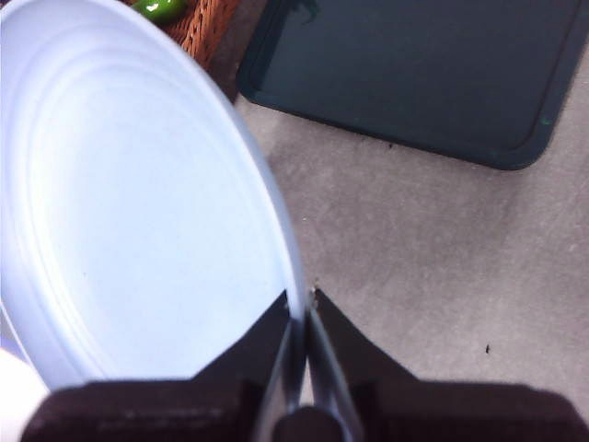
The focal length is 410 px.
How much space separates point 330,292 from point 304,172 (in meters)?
0.104

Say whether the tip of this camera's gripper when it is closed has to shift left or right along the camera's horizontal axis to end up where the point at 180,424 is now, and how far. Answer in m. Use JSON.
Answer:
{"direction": "left", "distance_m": 0.016}

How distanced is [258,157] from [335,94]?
269 millimetres

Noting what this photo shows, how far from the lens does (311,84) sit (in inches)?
14.49

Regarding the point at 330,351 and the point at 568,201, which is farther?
the point at 568,201

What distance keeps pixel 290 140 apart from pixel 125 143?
21.5 centimetres

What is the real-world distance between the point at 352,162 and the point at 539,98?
0.143m

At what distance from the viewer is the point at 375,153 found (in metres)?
0.339

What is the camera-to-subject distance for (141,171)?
165 mm

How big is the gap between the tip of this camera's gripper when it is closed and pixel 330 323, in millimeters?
20

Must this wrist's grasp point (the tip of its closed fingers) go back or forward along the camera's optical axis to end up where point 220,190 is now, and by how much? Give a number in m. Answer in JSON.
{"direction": "forward", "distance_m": 0.021}

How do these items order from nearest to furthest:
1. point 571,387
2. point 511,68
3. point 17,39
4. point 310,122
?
point 17,39 < point 571,387 < point 511,68 < point 310,122

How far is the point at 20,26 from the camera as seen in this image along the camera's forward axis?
154 millimetres

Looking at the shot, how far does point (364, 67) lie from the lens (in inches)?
13.95

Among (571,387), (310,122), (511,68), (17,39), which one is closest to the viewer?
(17,39)

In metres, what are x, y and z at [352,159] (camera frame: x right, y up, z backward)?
(0.042, 0.050, -0.344)

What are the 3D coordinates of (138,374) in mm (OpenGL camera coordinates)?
(-74, -70, -189)

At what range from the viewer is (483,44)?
0.325m

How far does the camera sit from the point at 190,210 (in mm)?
156

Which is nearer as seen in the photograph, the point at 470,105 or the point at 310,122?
the point at 470,105

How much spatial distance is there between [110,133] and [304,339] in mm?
115

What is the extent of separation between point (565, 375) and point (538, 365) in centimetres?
1.6

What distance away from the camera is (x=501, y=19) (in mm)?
325

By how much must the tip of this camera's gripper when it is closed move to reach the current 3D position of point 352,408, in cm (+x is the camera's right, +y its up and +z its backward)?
(0.8, -0.3, 5.1)

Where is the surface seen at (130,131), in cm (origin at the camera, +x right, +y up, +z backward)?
(-6.6, 3.4, -16.1)

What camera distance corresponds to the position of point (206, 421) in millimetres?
53

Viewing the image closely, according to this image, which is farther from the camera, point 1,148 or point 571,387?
point 571,387
